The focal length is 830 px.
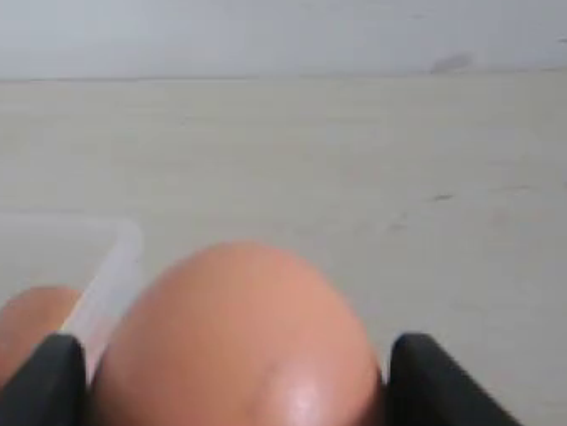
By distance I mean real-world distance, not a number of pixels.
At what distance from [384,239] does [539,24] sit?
16.4cm

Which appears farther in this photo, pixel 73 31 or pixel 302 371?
pixel 73 31

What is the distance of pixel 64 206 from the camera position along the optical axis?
0.435m

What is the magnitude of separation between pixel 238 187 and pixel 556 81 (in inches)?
7.00

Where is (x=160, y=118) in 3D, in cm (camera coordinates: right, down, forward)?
(-7.5, -5.8, 50.0)

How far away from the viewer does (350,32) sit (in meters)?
0.477

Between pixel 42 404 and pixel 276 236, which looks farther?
pixel 276 236

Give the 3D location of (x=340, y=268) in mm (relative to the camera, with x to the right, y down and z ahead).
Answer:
(24, 23, 351)

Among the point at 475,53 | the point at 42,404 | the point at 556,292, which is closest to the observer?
the point at 42,404

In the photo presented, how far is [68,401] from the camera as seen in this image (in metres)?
0.103

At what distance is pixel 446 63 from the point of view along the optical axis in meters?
0.472

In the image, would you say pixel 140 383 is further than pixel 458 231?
No

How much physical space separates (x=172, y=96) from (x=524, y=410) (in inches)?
12.51

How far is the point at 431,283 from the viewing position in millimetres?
333

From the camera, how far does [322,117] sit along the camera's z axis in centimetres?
46.2

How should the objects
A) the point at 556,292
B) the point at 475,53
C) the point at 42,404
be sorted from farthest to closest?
the point at 475,53
the point at 556,292
the point at 42,404

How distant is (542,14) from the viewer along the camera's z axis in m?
0.436

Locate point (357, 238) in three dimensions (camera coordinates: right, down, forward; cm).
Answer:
(3.2, 1.1, 36.6)

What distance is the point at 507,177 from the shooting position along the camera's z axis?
383 millimetres

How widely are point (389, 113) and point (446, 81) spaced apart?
0.043 m

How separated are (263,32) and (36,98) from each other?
0.173 m

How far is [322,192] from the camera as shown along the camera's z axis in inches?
15.80

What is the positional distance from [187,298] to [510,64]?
1.295 ft
